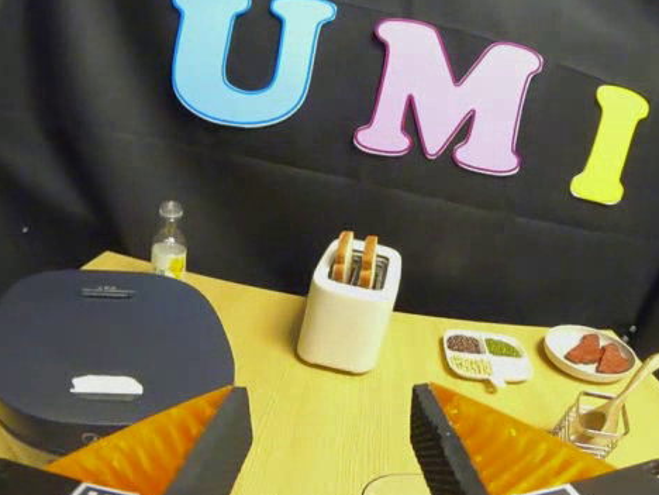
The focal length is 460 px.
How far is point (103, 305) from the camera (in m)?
0.38
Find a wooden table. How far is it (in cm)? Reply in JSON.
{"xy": [306, 430], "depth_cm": 49.1}
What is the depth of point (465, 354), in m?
0.71
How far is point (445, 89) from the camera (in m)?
0.88
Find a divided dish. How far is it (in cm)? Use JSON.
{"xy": [485, 357], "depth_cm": 70.0}
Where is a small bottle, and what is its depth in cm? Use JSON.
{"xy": [168, 240], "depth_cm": 78.3}
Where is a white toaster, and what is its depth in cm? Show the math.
Location: (349, 310)
Edges: (307, 296), (391, 314)
Span in pixels = √((391 − 307)² + (314 − 296)²) = 86 px
Physical span ≈ 12.2 cm
Distance from the camera = focal length × physical span ÷ span in pixels = 460 × 12.2 ÷ 86 = 65.3 cm
